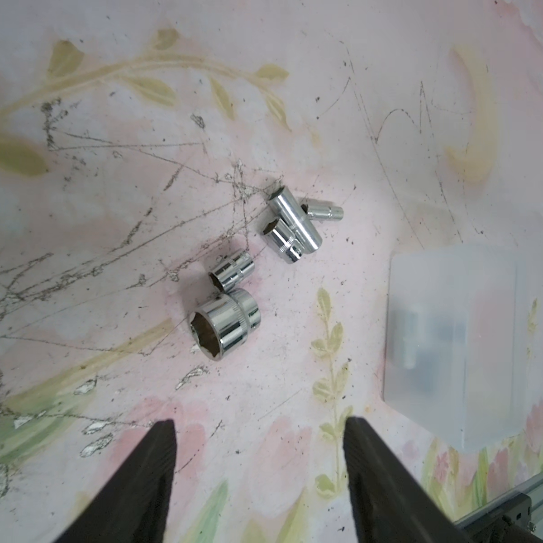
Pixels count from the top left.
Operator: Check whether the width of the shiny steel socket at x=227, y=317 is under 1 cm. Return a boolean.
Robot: false
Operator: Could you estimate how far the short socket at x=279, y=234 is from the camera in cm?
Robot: I'd say 20.2 cm.
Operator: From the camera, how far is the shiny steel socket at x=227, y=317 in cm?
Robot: Close to 16.6 cm.
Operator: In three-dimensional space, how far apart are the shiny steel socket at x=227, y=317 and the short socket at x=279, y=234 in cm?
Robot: The distance is about 6.6 cm.
